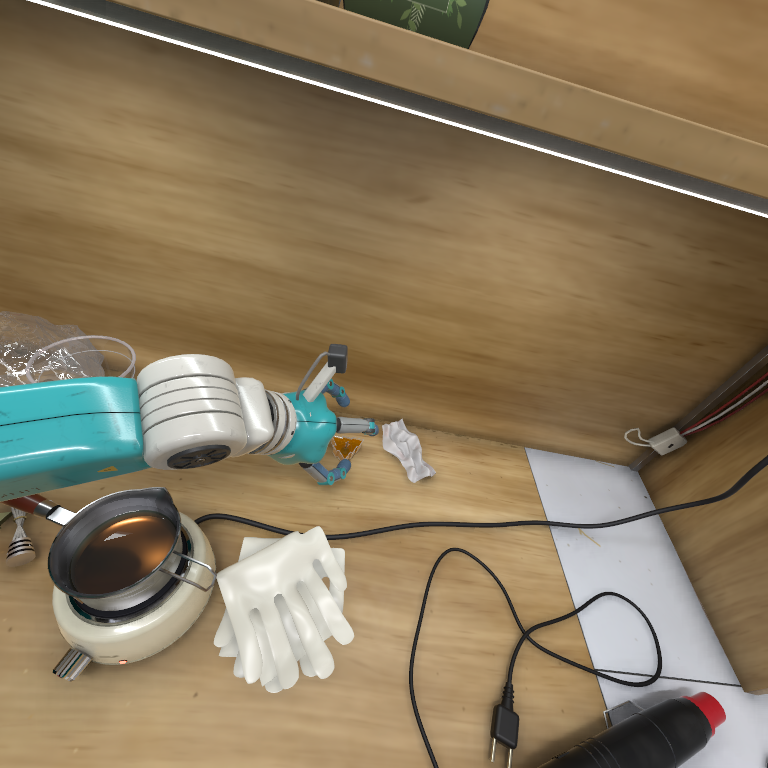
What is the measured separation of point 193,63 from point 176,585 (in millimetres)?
440

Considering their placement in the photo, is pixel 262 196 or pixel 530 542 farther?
pixel 530 542

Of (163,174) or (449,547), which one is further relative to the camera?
(449,547)

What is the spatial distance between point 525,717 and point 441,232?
0.485m

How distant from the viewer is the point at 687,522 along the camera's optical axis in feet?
1.697

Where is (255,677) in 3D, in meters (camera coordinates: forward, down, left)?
(0.315, 0.256, 0.112)

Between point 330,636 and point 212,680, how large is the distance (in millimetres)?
105

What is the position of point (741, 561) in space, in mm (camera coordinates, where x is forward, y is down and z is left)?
(438, 215, -434)

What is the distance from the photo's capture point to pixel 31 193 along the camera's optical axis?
14.85 inches

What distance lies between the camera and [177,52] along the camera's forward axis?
30.0 centimetres

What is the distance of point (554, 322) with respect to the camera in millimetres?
453

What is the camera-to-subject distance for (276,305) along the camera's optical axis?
0.453m

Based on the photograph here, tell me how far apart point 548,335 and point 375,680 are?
0.424 meters

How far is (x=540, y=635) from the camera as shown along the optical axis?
0.399m

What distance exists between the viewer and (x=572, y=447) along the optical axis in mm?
609

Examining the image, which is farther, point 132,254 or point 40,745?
point 132,254

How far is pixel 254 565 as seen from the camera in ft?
1.206

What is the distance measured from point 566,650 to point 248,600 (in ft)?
1.124

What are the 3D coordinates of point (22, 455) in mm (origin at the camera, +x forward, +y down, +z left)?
(204, 40, 204)

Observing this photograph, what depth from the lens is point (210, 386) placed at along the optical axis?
0.839 ft

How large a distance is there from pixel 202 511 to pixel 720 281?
64.5 centimetres

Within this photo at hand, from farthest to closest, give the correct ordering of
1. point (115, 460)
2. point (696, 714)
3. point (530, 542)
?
point (530, 542) > point (696, 714) > point (115, 460)

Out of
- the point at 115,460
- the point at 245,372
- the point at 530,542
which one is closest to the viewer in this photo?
the point at 115,460
